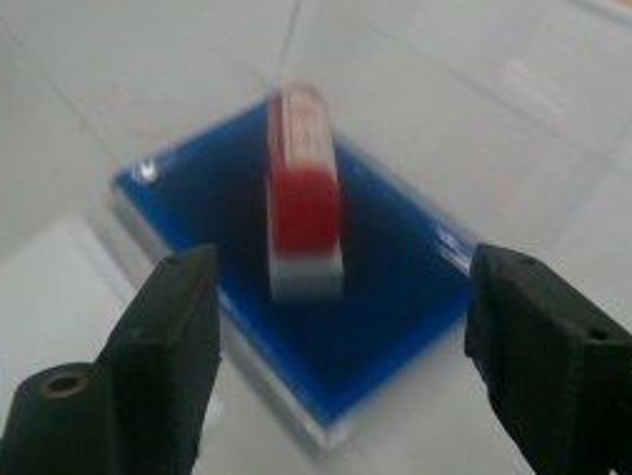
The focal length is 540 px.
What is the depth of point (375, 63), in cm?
28.9
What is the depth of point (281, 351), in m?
0.17
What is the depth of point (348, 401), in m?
0.16
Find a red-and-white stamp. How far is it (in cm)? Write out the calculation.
Location: (306, 196)
Edges: (268, 192), (340, 192)
Size in the image = 340 - 268 = 72 px
Real size ~ 2.2 cm
Distance = focal length * real size / size in the image = 540 * 2.2 / 72 = 16.5 cm
